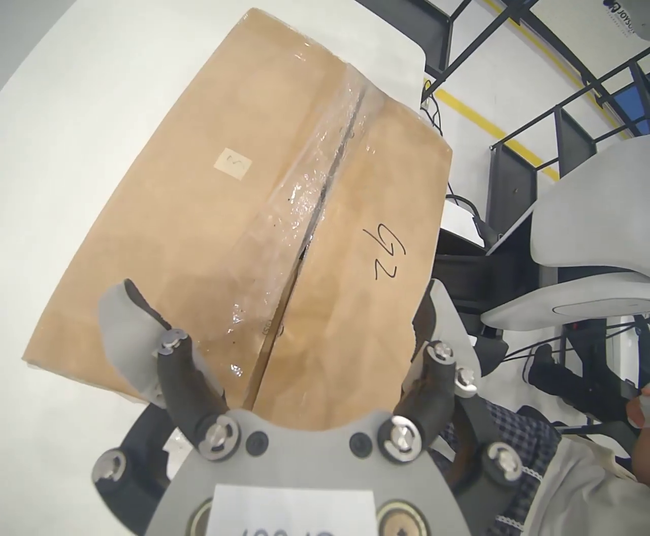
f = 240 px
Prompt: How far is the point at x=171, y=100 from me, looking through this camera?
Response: 315 mm

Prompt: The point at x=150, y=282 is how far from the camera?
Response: 138 mm

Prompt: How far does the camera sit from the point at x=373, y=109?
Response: 217 mm

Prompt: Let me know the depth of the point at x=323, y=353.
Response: 170 mm

